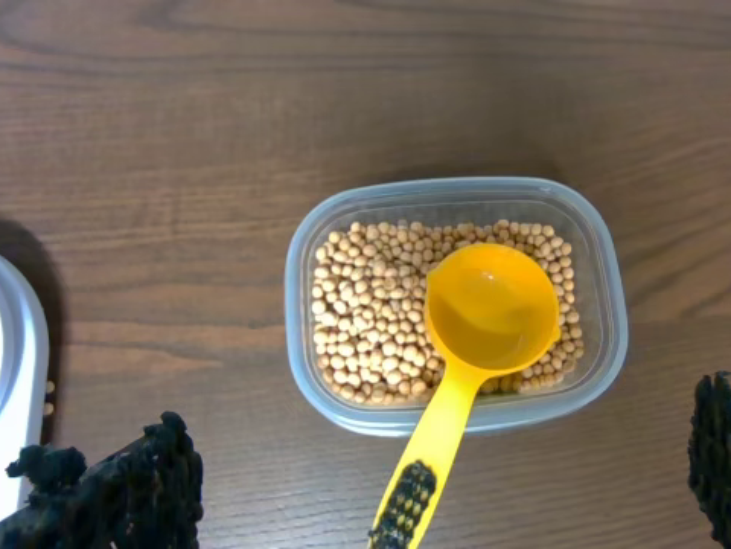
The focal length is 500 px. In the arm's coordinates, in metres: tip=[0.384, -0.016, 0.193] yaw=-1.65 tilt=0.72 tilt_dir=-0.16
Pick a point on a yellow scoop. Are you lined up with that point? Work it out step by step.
Yellow scoop: pixel (494, 305)
Spot straight below the gripper: (406, 433)
Offset right in the picture ≈ 0.043 m
Offset up in the picture ≈ 0.061 m
Picture right, in the arm's axes = (cos(yaw), sin(yaw)) = (cos(-1.65), sin(-1.65)) = (-0.079, -0.997)
Picture up, in the arm's axes = (-sin(yaw), cos(yaw)) = (0.997, -0.079)
Move = offset right · picture right + offset up · picture up = 0.043 · (-0.079, -0.997) + 0.061 · (0.997, -0.079) = (0.057, -0.048) m
New position = tip + move = (0.384, -0.016) + (0.057, -0.048) = (0.441, -0.064) m
Distance to move = √(0.057² + (-0.048)²) = 0.075 m
Lined up (within 0.02 m)? 0.075 ≥ 0.02, so no
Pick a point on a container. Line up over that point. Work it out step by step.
Container: pixel (480, 200)
Spot straight below the gripper: (406, 433)
Offset right in the picture ≈ 0.036 m
Offset up in the picture ≈ 0.115 m
Picture right, in the arm's axes = (cos(yaw), sin(yaw)) = (cos(-1.65), sin(-1.65)) = (-0.079, -0.997)
Picture up, in the arm's axes = (-sin(yaw), cos(yaw)) = (0.997, -0.079)
Move = offset right · picture right + offset up · picture up = 0.036 · (-0.079, -0.997) + 0.115 · (0.997, -0.079) = (0.112, -0.045) m
New position = tip + move = (0.384, -0.016) + (0.112, -0.045) = (0.496, -0.061) m
Distance to move = √(0.112² + (-0.045)²) = 0.121 m
Lined up to begin with (within 0.02 m)? 0.121 ≥ 0.02, so no
